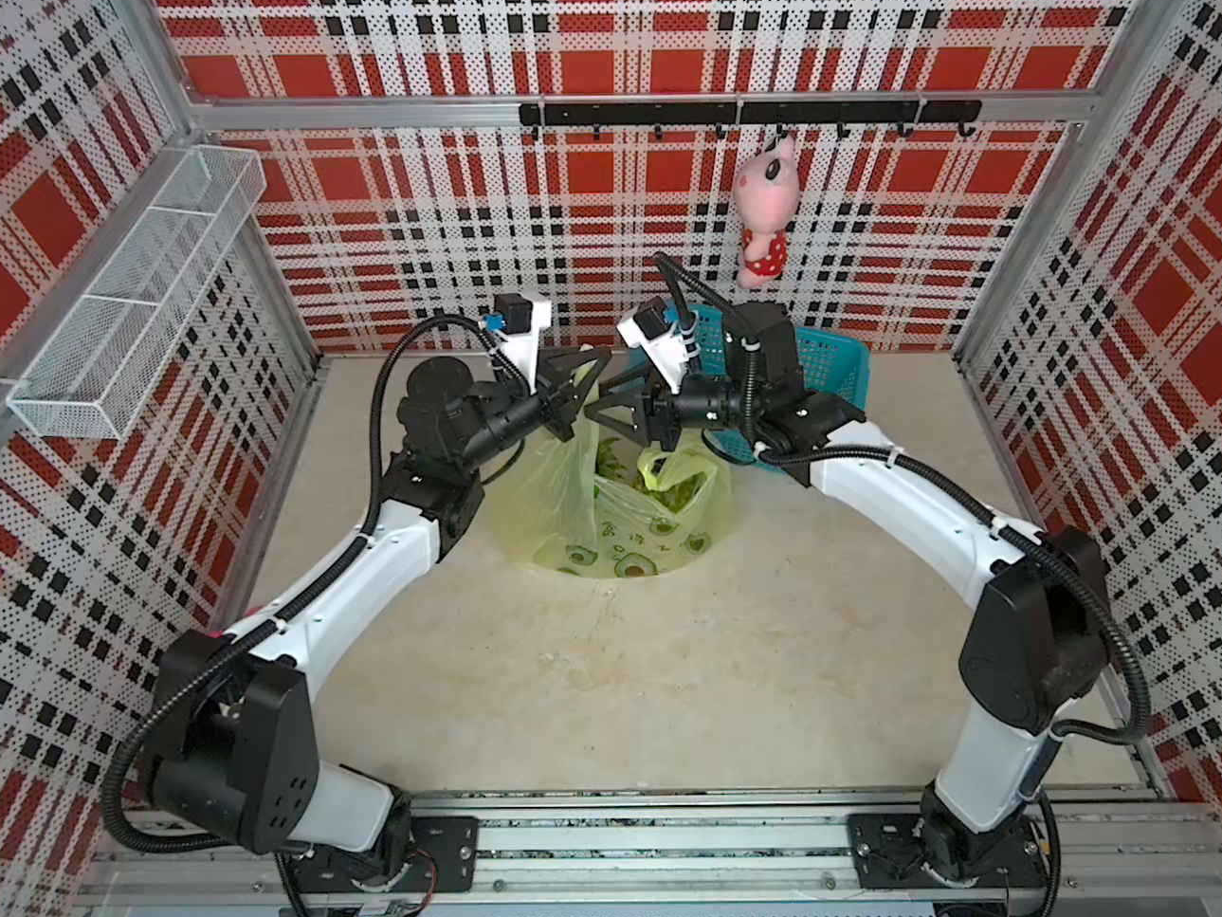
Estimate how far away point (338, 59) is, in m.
0.877
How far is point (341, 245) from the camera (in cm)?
110.7
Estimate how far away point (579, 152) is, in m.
0.988
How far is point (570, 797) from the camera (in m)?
0.816
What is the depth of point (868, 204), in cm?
106.3
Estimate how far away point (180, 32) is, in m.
0.850
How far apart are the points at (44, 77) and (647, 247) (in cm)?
76.9
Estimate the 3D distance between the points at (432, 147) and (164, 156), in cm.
33.2
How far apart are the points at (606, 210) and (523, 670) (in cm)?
67.7
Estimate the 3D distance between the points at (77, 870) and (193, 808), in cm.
48.9
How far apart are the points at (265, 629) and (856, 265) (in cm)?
102.4
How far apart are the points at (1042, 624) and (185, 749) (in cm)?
56.8
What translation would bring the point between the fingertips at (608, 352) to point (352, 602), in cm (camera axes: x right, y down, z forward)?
-18.4, 20.4, -23.3
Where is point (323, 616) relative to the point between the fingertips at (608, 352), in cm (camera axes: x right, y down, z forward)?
-19.6, 20.9, -25.4
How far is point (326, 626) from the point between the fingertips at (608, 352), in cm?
38.7
